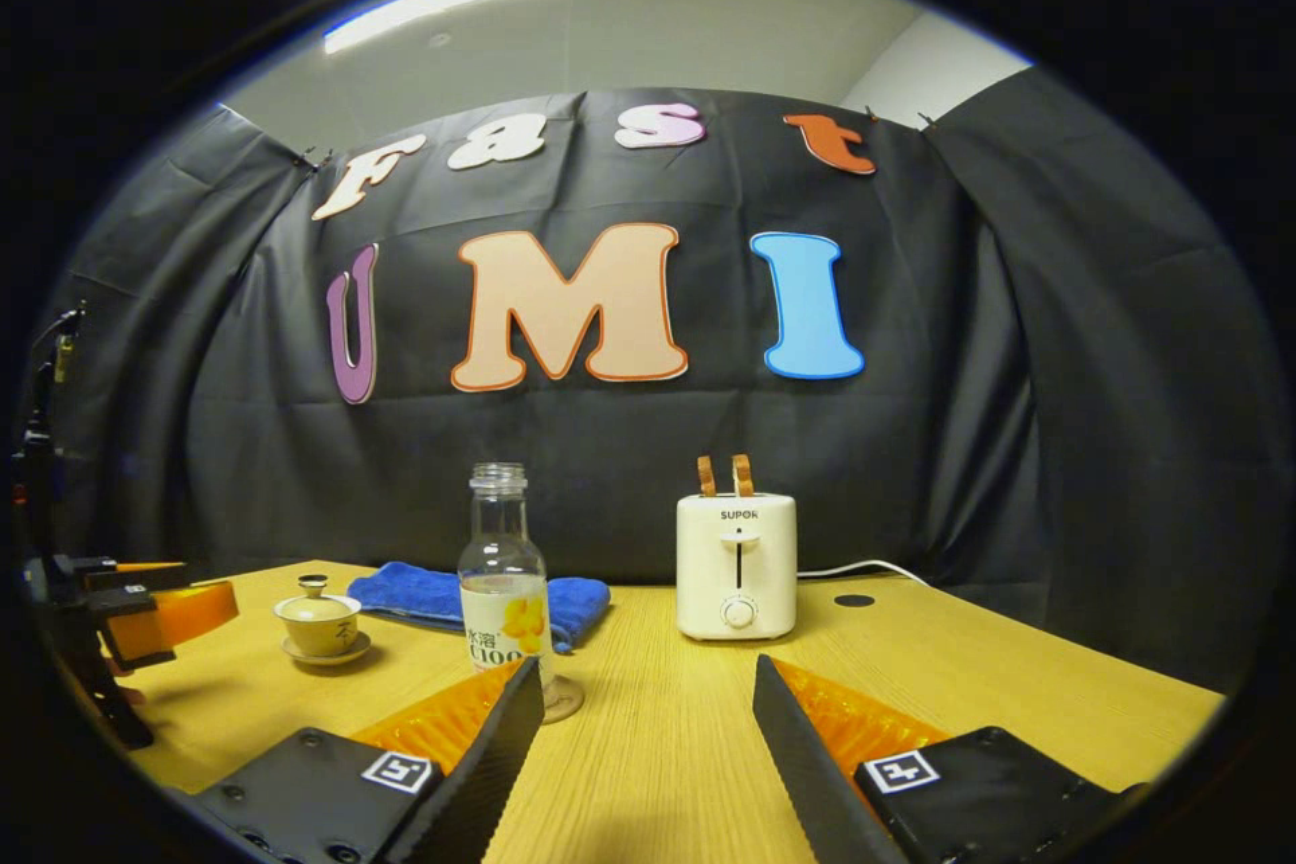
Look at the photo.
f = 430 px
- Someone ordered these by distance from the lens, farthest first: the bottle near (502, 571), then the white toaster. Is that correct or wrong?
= wrong
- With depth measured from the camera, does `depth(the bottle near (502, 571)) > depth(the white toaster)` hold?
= no
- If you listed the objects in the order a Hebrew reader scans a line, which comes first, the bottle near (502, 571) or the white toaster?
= the white toaster
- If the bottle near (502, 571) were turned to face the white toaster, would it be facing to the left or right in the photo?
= right
